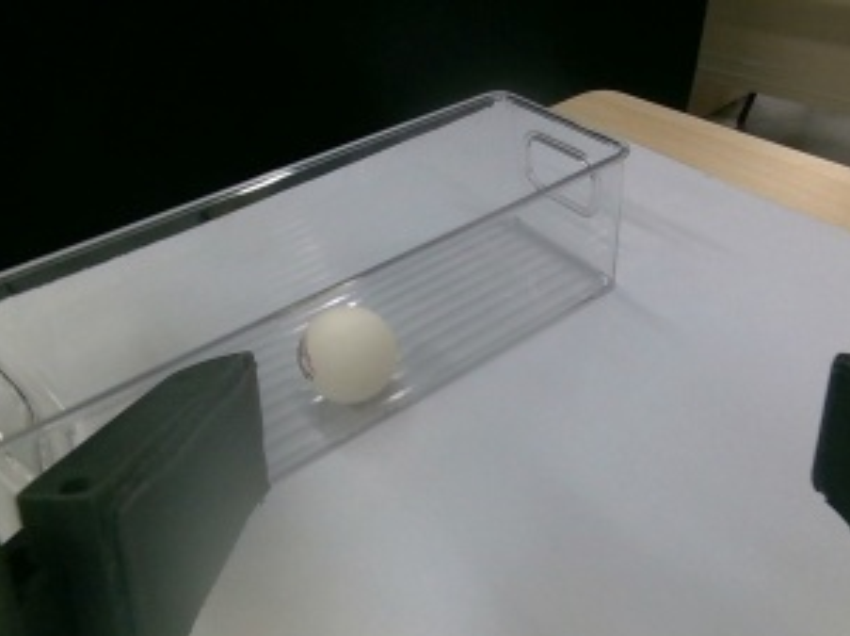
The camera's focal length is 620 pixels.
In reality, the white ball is 0.034 m wide.
